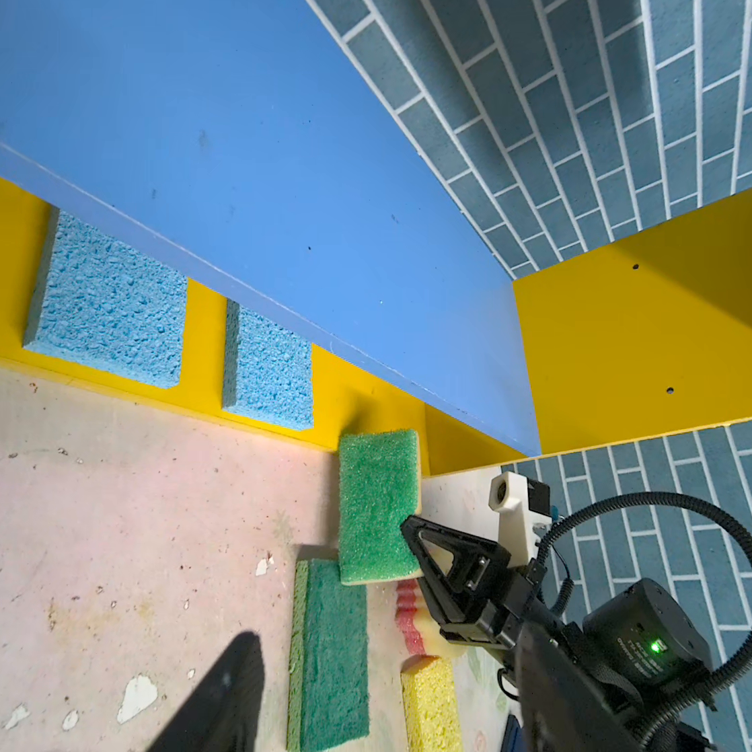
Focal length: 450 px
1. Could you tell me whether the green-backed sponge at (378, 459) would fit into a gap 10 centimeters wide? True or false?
True
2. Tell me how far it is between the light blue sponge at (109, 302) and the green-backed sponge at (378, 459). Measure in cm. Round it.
22
